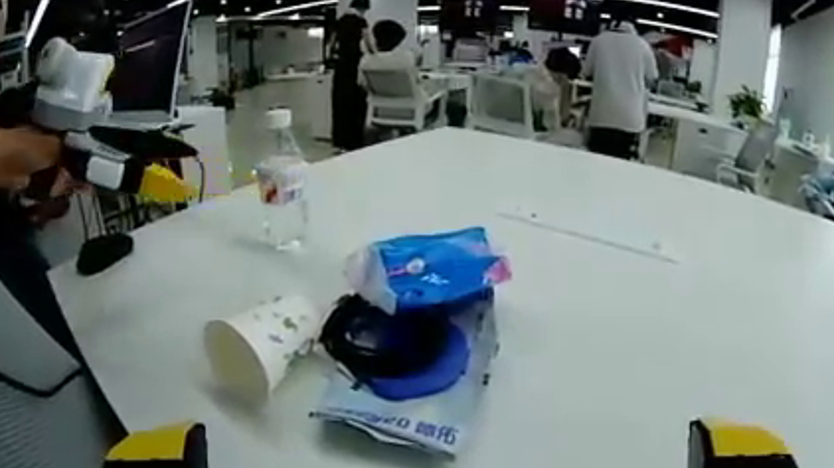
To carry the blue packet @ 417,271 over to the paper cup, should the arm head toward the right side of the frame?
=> No
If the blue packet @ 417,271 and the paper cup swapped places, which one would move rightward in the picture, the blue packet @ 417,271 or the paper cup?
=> The paper cup
